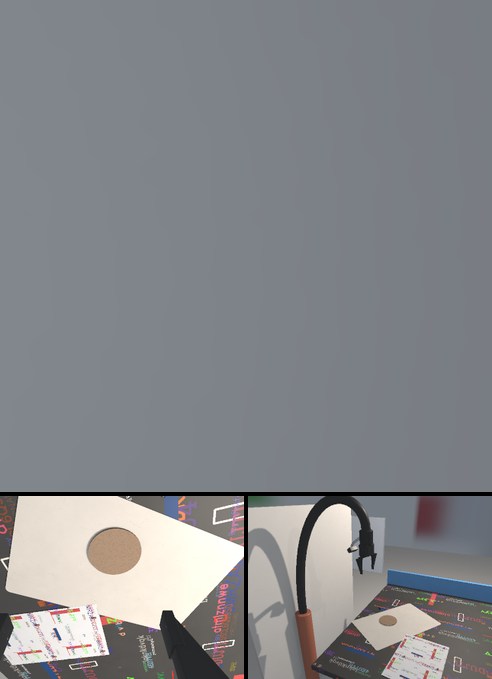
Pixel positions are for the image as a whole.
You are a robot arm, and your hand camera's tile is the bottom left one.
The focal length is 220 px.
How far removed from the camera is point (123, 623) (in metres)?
0.563

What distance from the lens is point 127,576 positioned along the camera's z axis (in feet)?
1.515

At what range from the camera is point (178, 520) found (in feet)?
1.293

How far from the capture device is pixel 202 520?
39.9cm

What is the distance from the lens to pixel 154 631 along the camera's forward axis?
59.2 centimetres

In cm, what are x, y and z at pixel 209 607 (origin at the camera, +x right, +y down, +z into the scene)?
(20.6, 4.8, 54.9)

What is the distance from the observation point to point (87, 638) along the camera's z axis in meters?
0.588

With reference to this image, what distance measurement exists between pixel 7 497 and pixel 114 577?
242 millimetres

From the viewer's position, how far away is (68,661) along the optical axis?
657 mm

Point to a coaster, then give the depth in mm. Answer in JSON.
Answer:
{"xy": [114, 551], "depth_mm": 415}

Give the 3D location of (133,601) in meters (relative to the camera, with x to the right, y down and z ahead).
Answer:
(0.026, 0.033, 0.512)

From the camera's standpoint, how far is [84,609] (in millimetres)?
514
